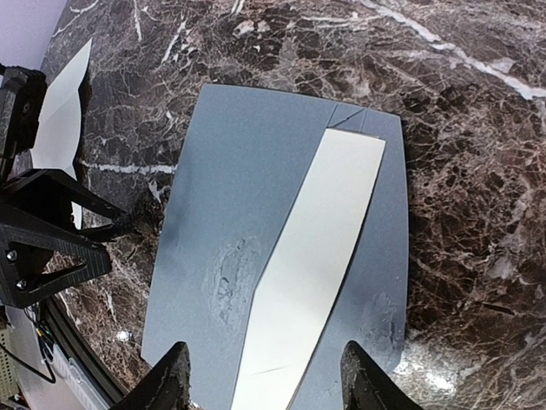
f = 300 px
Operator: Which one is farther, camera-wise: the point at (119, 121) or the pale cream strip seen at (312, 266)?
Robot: the point at (119, 121)
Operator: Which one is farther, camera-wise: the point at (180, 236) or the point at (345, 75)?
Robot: the point at (180, 236)
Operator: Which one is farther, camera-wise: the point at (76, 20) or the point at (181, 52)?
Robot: the point at (76, 20)
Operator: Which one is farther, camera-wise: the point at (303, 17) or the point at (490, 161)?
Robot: the point at (303, 17)
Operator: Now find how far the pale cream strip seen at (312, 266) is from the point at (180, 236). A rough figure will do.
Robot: 9 centimeters
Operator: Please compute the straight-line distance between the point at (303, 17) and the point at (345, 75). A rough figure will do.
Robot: 5 centimeters
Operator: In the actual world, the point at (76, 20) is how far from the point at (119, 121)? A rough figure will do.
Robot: 28 centimeters
